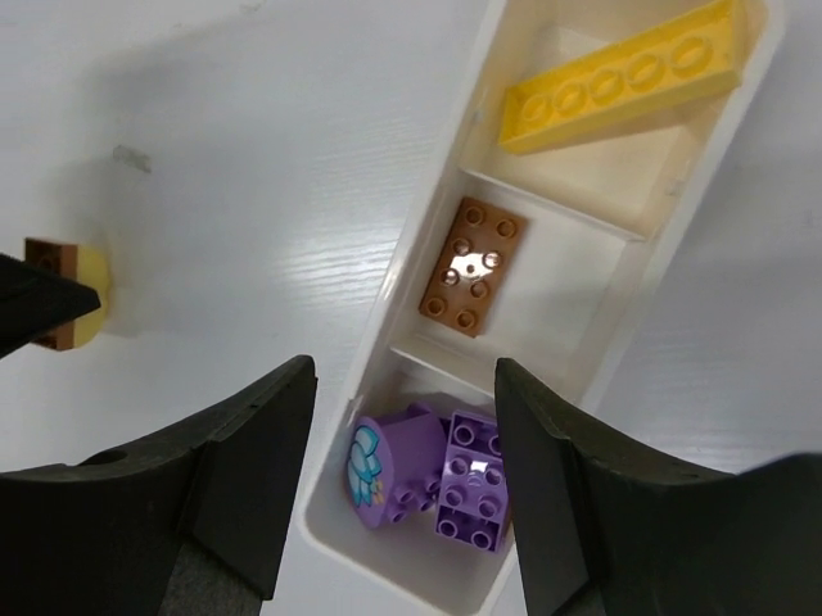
The small orange studded plastic brick at (486,234) less wide than 0.05 m? (yes/no)
yes
What does the small orange studded plastic brick at (486,234) measure lengthwise?
approximately 0.06 m
What's the depth to the purple brick at (472,512)?
approximately 0.23 m
The small orange studded plastic brick at (486,234) and the purple brick at (472,512): distance?
approximately 0.13 m
